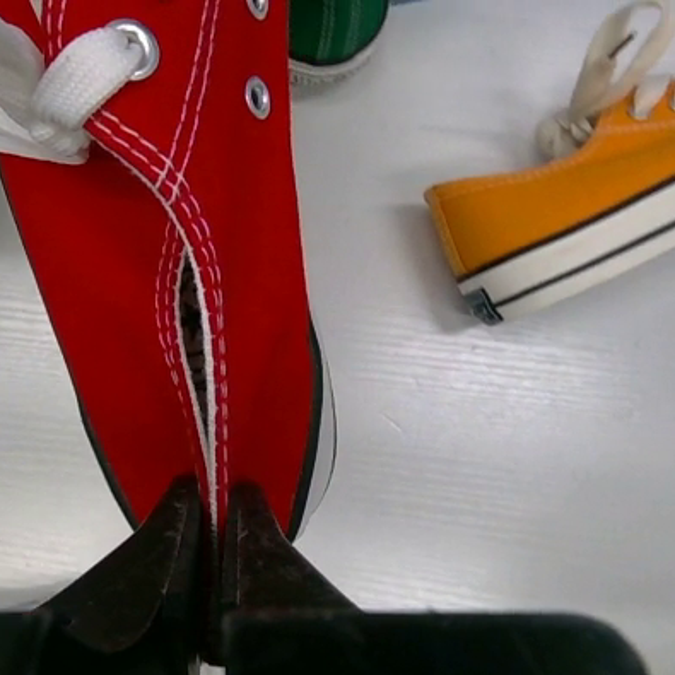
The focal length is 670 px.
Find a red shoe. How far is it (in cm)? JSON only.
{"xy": [132, 118], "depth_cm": 11.9}
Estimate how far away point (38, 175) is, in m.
0.145
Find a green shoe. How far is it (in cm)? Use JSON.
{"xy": [334, 33], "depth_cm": 28.4}
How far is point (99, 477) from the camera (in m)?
0.349
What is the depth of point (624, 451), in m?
0.350
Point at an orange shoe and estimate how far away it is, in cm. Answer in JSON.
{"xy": [660, 158], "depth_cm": 28.4}
